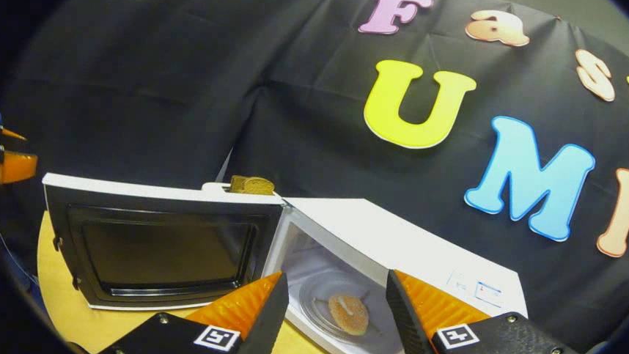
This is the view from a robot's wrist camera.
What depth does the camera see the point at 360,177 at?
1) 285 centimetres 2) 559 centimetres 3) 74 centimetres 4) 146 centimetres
3)
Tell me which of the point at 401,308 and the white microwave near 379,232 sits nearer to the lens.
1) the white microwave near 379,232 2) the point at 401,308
2)
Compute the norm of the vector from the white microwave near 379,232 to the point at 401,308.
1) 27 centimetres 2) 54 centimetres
1)
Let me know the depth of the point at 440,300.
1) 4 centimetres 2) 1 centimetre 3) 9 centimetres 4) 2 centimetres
3)
